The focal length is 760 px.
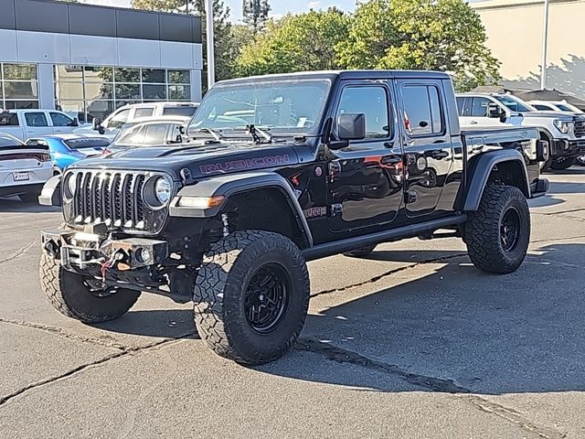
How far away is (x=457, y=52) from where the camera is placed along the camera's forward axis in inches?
1433

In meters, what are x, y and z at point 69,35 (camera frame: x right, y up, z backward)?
(-8.97, 7.42, -30.61)

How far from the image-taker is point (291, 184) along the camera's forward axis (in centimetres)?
575

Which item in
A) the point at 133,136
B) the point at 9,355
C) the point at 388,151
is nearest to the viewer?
the point at 9,355

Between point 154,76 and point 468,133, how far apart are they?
2804 cm

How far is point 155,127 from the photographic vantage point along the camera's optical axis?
12.7m

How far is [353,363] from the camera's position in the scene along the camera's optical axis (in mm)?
5285

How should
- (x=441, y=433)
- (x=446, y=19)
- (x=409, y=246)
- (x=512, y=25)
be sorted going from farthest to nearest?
1. (x=512, y=25)
2. (x=446, y=19)
3. (x=409, y=246)
4. (x=441, y=433)

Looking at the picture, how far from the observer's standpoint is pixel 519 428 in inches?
166

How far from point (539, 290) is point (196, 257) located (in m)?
3.55

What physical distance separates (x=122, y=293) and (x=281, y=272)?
1.66m

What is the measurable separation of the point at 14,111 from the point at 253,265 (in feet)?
66.9

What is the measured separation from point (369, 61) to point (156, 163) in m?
33.6

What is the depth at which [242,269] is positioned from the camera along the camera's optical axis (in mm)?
5051

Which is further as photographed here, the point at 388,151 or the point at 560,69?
the point at 560,69

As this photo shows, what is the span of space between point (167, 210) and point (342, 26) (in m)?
37.4

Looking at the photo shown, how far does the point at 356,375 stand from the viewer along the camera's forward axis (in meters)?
5.05

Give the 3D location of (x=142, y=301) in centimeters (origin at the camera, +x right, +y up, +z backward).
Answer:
(-140, -76, -707)

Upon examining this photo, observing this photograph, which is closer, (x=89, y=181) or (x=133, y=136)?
(x=89, y=181)

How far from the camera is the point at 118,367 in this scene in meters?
5.27

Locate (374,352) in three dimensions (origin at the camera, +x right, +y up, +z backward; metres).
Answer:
(0.59, -0.96, -5.51)

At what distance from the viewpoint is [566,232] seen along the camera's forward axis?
34.4 feet

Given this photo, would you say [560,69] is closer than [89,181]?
No
